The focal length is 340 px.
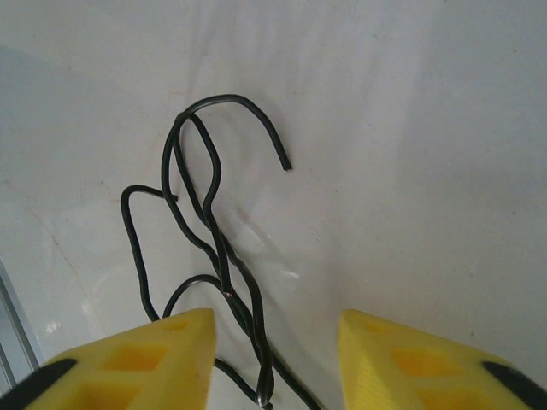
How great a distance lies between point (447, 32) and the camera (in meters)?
0.091

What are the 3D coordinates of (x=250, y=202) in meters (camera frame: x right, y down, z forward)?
(-0.008, -0.001, 0.122)

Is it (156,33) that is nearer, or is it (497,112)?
(497,112)

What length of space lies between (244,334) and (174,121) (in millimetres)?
90

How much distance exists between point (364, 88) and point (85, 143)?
14.3 cm

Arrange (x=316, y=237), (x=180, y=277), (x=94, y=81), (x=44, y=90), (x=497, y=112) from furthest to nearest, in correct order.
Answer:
(x=44, y=90) > (x=94, y=81) > (x=180, y=277) > (x=316, y=237) > (x=497, y=112)

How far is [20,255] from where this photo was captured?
0.665ft

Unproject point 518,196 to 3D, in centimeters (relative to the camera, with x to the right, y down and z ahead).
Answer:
(6.2, -0.2, 8.3)

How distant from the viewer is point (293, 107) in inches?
4.49

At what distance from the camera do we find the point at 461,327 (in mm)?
89

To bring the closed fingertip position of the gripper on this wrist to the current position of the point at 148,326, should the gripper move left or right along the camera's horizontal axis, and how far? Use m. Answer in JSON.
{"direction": "left", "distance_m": 0.031}

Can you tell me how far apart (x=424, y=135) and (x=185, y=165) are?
0.089m

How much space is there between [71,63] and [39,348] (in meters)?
0.161

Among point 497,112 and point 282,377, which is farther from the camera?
point 282,377

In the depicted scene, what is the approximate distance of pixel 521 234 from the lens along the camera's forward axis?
8.3cm

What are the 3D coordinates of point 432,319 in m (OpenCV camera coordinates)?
(0.044, 0.032, 0.092)

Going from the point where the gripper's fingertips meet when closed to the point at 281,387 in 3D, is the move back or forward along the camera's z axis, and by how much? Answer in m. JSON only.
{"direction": "forward", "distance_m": 0.021}

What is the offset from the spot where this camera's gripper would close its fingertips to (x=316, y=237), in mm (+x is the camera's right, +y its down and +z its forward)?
(13, -23, 15)

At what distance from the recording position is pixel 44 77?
19.2 cm

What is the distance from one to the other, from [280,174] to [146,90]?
7.9cm

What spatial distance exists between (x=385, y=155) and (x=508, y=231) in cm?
3.7

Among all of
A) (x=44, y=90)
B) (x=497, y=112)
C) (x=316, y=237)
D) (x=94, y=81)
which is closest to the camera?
(x=497, y=112)

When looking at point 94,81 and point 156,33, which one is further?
point 94,81

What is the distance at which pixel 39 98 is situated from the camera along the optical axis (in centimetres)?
19.4

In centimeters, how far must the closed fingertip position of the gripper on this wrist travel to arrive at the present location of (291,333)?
2.2

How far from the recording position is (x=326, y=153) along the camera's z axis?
108 millimetres

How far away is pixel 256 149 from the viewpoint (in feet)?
0.397
